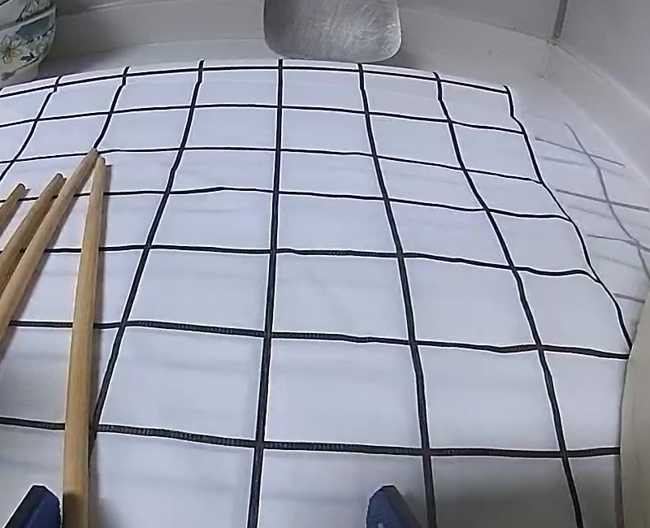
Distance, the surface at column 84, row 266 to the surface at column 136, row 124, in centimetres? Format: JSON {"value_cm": 11.5}
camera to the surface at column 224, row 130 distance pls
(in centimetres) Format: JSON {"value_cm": 24.7}
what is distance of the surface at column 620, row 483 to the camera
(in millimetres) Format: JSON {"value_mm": 125}
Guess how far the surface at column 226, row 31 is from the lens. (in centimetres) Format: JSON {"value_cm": 38.7}
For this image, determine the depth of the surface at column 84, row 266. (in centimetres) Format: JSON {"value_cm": 16.5}
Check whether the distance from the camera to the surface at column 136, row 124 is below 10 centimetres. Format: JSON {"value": false}
